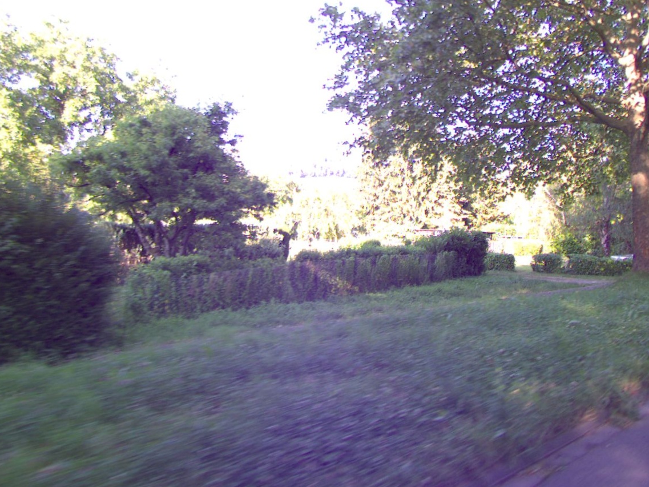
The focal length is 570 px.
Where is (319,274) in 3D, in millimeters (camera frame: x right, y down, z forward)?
(-211, 1074, 20508)

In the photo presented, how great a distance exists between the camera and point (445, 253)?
28.1 m

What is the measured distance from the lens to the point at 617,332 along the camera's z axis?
721cm

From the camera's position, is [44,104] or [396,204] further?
[396,204]

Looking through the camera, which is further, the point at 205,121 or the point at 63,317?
the point at 205,121

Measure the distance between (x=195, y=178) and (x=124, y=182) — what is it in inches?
83.3

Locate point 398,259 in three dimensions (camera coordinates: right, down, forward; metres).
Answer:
(3.07, 0.65, 24.21)

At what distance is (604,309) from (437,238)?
20.3 m

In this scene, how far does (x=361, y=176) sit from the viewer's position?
73.5m

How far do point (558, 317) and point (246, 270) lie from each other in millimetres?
11142

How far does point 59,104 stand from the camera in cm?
3799

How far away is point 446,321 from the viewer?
7.86 metres

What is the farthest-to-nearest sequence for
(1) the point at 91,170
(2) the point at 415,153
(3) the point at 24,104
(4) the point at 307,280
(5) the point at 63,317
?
1. (3) the point at 24,104
2. (2) the point at 415,153
3. (4) the point at 307,280
4. (1) the point at 91,170
5. (5) the point at 63,317

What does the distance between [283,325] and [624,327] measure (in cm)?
810

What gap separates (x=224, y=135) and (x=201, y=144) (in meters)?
3.33

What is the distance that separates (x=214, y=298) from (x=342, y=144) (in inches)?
271

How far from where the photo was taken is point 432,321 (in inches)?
313

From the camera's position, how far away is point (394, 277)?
2418 centimetres

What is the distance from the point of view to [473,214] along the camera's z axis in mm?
74184

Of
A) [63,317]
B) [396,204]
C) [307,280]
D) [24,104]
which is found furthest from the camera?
[396,204]

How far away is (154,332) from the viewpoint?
41.1 feet

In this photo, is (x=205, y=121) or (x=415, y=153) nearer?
(x=205, y=121)

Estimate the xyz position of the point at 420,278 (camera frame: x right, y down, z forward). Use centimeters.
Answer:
(431, 152, 2587)
